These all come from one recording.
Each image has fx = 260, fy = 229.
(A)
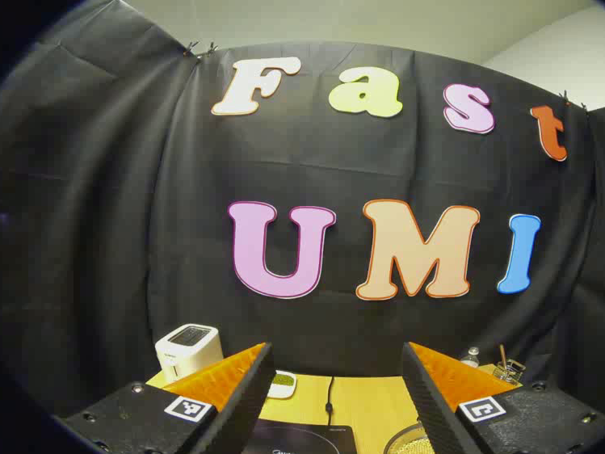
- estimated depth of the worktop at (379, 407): 539 millimeters
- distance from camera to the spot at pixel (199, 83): 913 millimeters
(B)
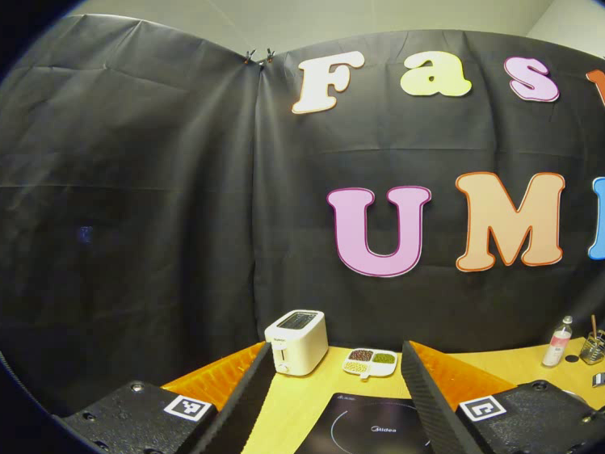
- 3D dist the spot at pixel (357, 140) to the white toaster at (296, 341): 764 millimeters
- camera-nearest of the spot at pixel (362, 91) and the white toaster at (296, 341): the white toaster at (296, 341)
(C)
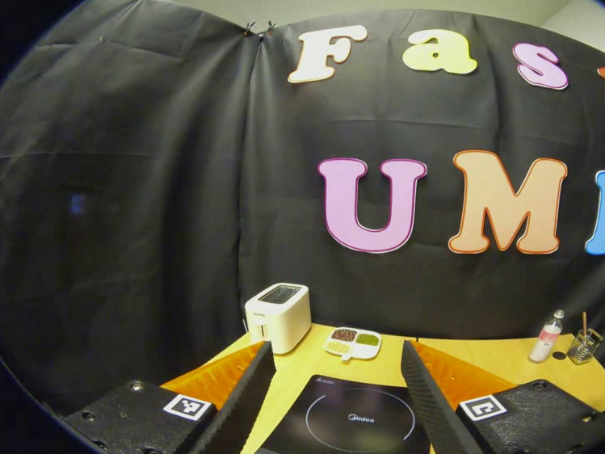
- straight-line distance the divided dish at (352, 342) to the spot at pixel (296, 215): 515 millimeters
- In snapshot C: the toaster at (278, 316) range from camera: 642 millimeters
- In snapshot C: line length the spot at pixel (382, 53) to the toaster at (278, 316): 1049 millimeters
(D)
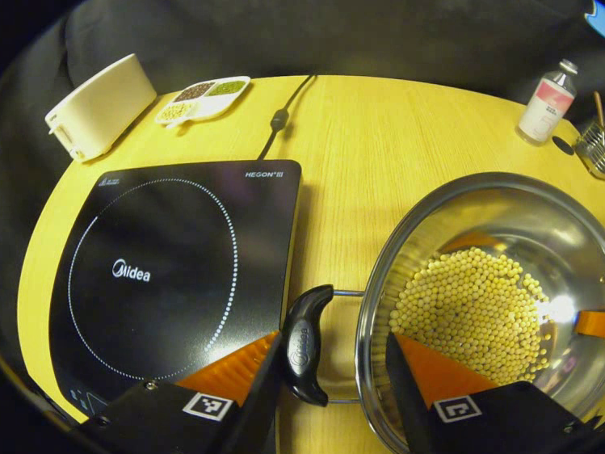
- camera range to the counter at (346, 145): 314 millimeters
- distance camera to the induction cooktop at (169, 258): 190 millimeters
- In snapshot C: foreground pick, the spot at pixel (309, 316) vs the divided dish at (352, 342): the divided dish at (352, 342)
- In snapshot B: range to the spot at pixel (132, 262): 641 millimeters
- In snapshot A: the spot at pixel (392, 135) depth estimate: 791 millimeters
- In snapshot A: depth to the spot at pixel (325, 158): 813 millimeters
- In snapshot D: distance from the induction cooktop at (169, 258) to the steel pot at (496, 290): 290 millimeters
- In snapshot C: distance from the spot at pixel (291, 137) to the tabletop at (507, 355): 1125 millimeters
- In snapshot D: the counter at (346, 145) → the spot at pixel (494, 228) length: 211 millimeters
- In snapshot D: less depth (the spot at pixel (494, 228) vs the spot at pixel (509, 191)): the spot at pixel (509, 191)
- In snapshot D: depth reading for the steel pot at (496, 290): 184 millimeters
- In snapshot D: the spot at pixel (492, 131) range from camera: 318 millimeters
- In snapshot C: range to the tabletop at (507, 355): 515 millimeters
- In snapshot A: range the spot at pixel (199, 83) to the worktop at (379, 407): 1503 millimeters
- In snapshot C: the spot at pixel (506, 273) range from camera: 604 millimeters
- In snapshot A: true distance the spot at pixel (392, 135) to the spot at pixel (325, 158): 249 millimeters
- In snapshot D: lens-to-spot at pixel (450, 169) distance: 277 millimeters
